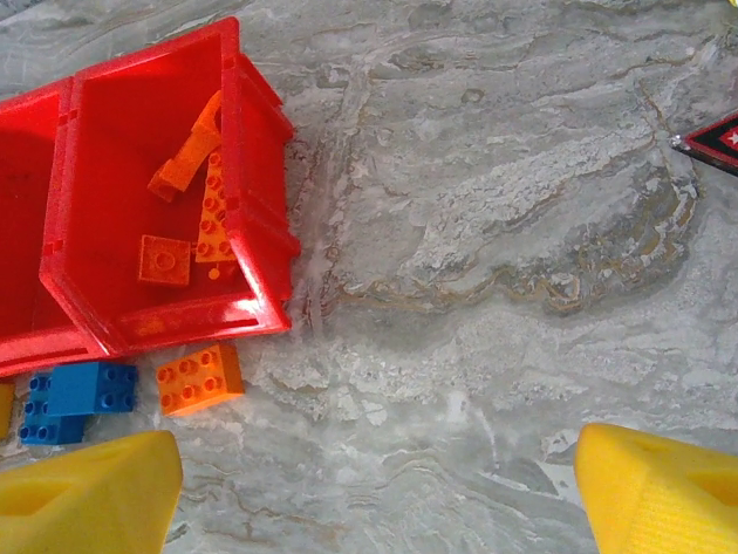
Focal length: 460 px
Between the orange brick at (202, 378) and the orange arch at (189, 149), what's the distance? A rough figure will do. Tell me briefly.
Around 16 cm.

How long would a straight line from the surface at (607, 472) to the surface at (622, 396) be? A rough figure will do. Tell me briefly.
About 17 cm apart.

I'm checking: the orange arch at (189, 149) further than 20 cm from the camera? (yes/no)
yes

